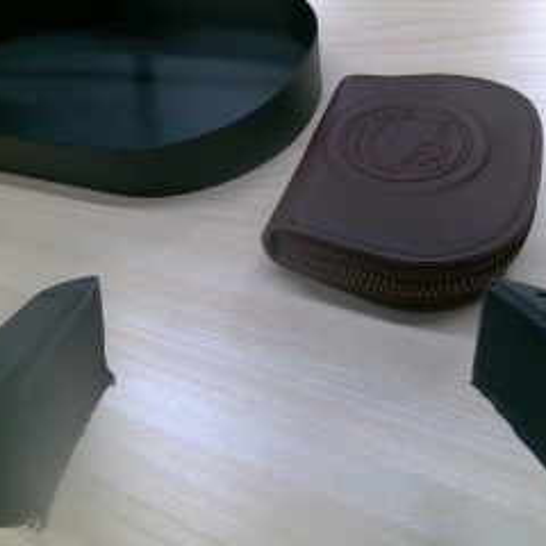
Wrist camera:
Planning a pinch grasp on the brown pouch: how wide is it? (Unit: meters) Return JSON.
Answer: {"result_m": 0.083}
